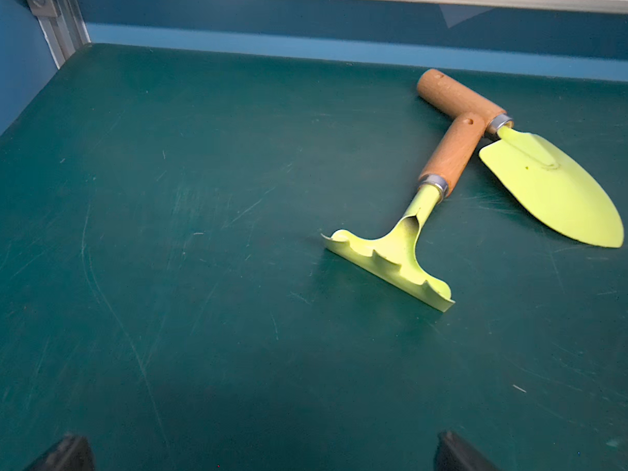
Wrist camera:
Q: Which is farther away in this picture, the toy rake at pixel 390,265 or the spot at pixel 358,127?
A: The spot at pixel 358,127, it's more distant.
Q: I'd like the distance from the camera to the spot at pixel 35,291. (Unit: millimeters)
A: It's roughly 169 mm from the lens.
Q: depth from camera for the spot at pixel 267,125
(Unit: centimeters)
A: 27.6 cm from the camera.
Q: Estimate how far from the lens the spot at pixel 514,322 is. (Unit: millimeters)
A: About 194 mm.
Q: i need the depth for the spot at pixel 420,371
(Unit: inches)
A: Estimated at 6.7 in.
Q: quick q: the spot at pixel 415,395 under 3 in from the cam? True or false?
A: False.
